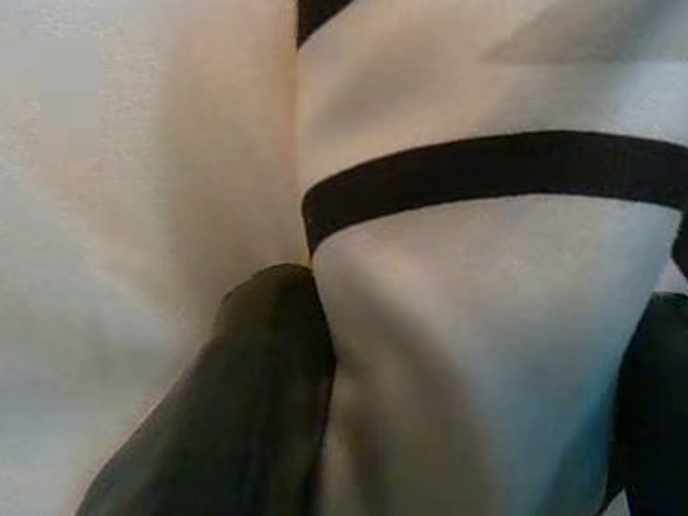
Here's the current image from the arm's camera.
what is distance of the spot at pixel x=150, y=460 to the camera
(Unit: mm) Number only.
66
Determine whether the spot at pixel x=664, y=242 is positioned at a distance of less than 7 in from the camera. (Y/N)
Y
